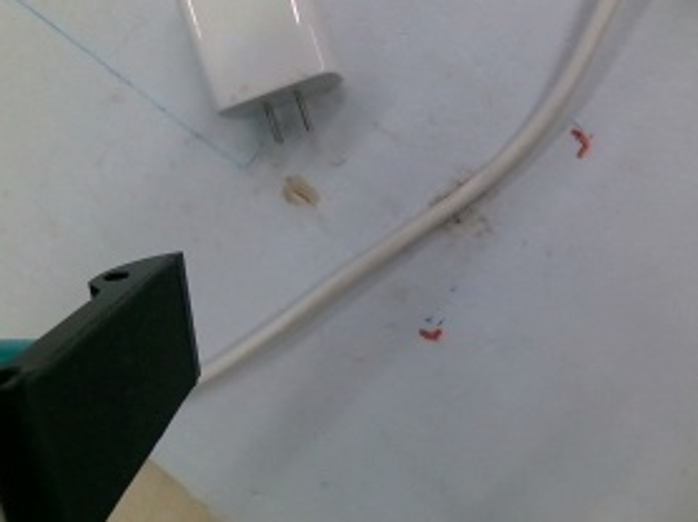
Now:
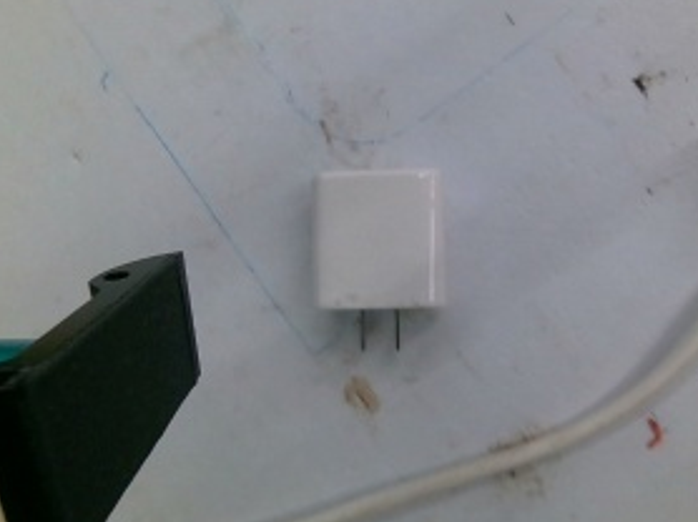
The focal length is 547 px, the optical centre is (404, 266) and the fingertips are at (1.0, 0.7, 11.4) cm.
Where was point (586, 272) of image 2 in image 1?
[474, 3]
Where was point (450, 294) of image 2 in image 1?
[345, 65]
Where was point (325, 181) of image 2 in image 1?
out of view
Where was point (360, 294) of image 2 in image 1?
[250, 84]
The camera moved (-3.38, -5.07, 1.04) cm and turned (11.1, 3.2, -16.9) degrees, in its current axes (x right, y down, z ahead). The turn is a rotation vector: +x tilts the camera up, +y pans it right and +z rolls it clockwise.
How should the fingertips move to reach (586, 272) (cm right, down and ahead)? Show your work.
Same point in image 1: (474, 3)
Lens distortion: small
With the camera's turn undone = (474, 3) rotated by (-11.1, -3.2, 16.9) degrees = (493, 148)
Disparity in y = 148 - 272 = -124 px
Pixels from centre = 148 - 266 = -118 px
Depth = (focal length * move down - pixels from centre * move ahead) / disparity = (547 * (-5.07) - (-118) * 1.04) / (-124) = (-2773.29 - (-122.72)) / (-124) = -2650.57 / (-124) = 21.4 cm
Right of the camera = (x - centre x) * depth / focal length = (586 - 404) * 21.4 / 547 = 7.1 cm
Down from the camera = (y - centre y) * depth / focal length = (272 - 266) * 21.4 / 547 = 0.2 cm
From the fingertips = (right, down, depth) - fingertips = (7.1, 0.2, 21.4) - (1.0, 0.7, 11.4) = (6.1, -0.5, 10.0) cm
Is that point where the fingertips would close? no
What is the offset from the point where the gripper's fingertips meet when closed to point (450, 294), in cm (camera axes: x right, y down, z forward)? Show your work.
Same point in image 1: (345, 65)
Lens distortion: small
With the camera's turn undone = (345, 65) rotated by (-11.1, -3.2, 16.9) degrees = (361, 164)
Disparity in y = 164 - 294 = -130 px
Pixels from centre = 164 - 266 = -102 px
Depth = (focal length * move down - pixels from centre * move ahead) / disparity = (547 * (-5.07) - (-102) * 1.04) / (-130) = (-2773.29 - (-106.08)) / (-130) = -2667.21 / (-130) = 20.5 cm
Right of the camera = (x - centre x) * depth / focal length = (450 - 404) * 20.5 / 547 = 1.7 cm
Down from the camera = (y - centre y) * depth / focal length = (294 - 266) * 20.5 / 547 = 1.0 cm
From the fingertips = (right, down, depth) - fingertips = (1.7, 1.0, 20.5) - (1.0, 0.7, 11.4) = (0.7, 0.3, 9.1) cm
Is that point where the fingertips would close? no
